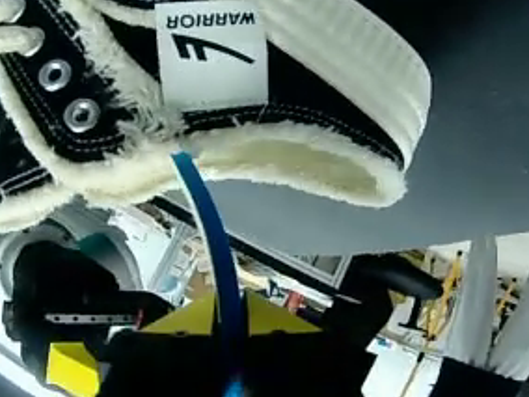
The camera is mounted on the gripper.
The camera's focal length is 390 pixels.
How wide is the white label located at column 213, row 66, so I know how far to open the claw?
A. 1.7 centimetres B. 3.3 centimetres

B.

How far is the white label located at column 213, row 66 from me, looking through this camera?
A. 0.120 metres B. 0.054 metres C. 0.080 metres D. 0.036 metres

A.

